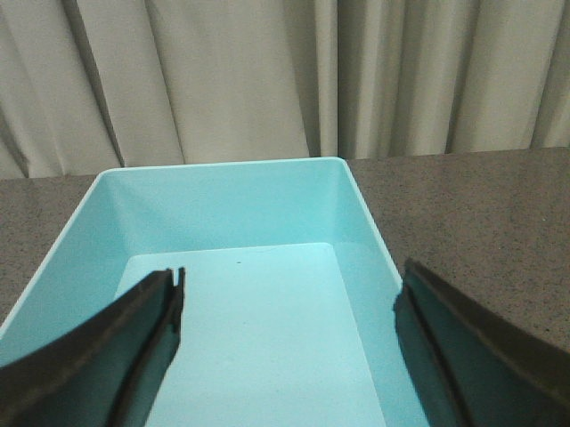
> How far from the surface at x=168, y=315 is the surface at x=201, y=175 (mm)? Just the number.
335
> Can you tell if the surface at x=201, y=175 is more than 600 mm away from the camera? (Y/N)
N
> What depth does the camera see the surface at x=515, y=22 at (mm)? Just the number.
606
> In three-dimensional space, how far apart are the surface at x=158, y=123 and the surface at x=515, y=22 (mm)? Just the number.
511
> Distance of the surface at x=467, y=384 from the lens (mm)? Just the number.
80
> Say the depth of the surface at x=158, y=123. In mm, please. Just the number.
604
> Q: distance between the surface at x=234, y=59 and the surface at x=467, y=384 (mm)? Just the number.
558
